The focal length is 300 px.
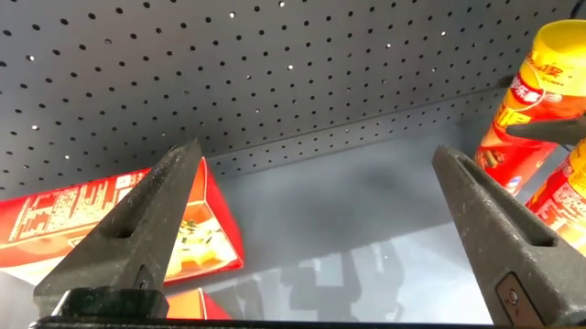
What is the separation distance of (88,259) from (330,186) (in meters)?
0.377

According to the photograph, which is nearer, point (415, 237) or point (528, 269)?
point (528, 269)

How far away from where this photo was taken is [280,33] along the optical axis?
33.5cm

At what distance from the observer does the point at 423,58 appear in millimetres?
399

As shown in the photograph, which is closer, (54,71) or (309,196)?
(54,71)

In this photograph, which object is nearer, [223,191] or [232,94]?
[232,94]

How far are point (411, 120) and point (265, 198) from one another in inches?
10.26

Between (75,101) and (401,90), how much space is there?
413mm

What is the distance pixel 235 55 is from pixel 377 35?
0.568 feet

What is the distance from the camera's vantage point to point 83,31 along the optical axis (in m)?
0.288

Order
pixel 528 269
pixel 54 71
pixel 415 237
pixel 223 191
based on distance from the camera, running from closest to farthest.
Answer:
1. pixel 528 269
2. pixel 54 71
3. pixel 415 237
4. pixel 223 191

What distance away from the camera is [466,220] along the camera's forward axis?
10.7cm

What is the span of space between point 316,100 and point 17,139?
0.364 meters

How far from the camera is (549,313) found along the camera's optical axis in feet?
0.231

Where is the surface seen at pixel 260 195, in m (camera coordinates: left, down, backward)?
(0.048, 0.038, -0.435)

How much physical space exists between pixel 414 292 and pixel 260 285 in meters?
0.175

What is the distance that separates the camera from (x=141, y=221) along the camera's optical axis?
87 millimetres

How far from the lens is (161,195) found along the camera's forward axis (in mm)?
97

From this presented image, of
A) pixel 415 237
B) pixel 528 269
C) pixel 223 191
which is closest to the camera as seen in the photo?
pixel 528 269

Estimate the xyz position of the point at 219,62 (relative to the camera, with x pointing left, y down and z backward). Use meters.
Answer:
(0.085, -0.122, -0.341)

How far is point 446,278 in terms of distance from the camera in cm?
34.2

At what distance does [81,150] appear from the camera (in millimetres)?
369

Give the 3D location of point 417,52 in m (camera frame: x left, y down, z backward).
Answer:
(-0.163, -0.153, -0.392)
